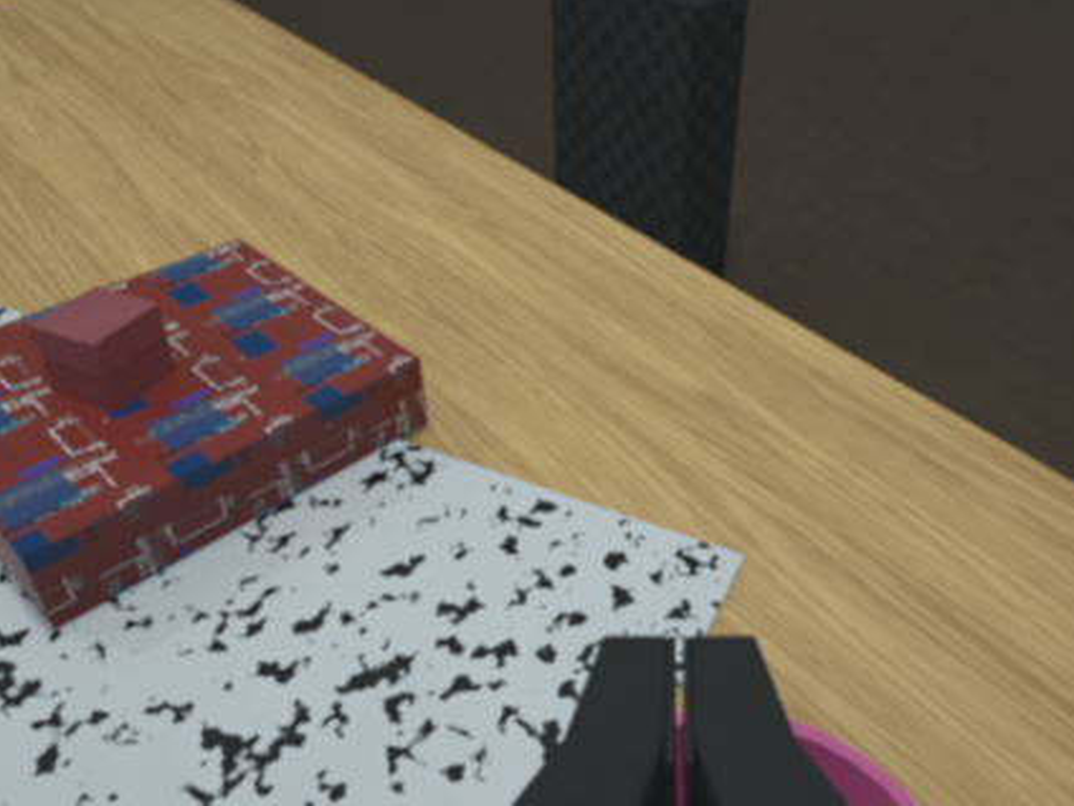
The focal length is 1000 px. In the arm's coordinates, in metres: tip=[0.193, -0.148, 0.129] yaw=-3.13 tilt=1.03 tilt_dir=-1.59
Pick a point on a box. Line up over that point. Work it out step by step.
Box: at (170, 449)
Spot straight below the gripper: below the picture
Offset right in the picture ≈ -0.166 m
Offset up in the picture ≈ 0.170 m
Picture right, in the arm's axes = (cos(yaw), sin(yaw)) = (cos(-3.13), sin(-3.13)) = (-1.000, -0.012)
Picture up, in the arm's axes = (-sin(yaw), cos(yaw)) = (0.012, -1.000)
Move = offset right * picture right + offset up * picture up = -0.166 * (-1.000, -0.012) + 0.170 * (0.012, -1.000) = (0.168, -0.168) m
New position = tip + move = (0.193, -0.148) + (0.168, -0.168) = (0.361, -0.316) m
Length of the move = sqrt(0.168^2 + (-0.168)^2) = 0.238 m
Already lined up (within 0.02 m)? 0.238 >= 0.02, so no
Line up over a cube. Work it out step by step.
Cube: at (105, 348)
Spot straight below the gripper: below the picture
Offset right in the picture ≈ -0.192 m
Offset up in the picture ≈ 0.192 m
Picture right, in the arm's axes = (cos(yaw), sin(yaw)) = (cos(-3.13), sin(-3.13)) = (-1.000, -0.012)
Picture up, in the arm's axes = (-sin(yaw), cos(yaw)) = (0.012, -1.000)
Move = offset right * picture right + offset up * picture up = -0.192 * (-1.000, -0.012) + 0.192 * (0.012, -1.000) = (0.194, -0.190) m
New position = tip + move = (0.193, -0.148) + (0.194, -0.190) = (0.387, -0.338) m
Length of the move = sqrt(0.194^2 + (-0.190)^2) = 0.272 m
Already lined up (within 0.02 m)? 0.272 >= 0.02, so no
